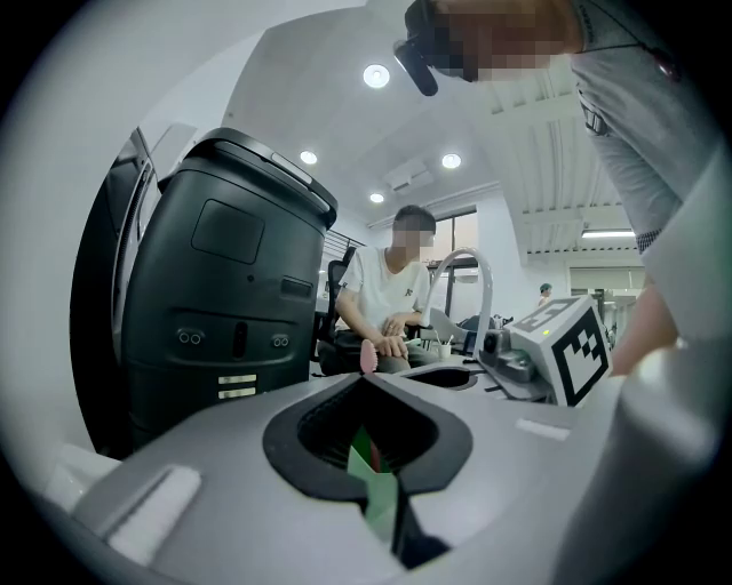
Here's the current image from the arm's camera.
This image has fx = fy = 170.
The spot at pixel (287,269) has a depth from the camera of 18.3 in.
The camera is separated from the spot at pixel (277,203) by 16.4 in.
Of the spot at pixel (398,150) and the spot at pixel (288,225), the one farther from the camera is the spot at pixel (398,150).
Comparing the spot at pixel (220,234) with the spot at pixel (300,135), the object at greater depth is the spot at pixel (300,135).
